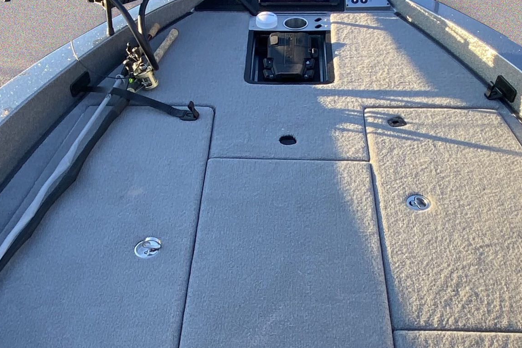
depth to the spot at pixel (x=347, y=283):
1.5 m
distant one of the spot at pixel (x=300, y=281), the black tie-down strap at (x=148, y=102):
The black tie-down strap at (x=148, y=102)
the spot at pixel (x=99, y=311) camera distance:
1.5 m
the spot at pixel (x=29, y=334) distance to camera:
1.4 m
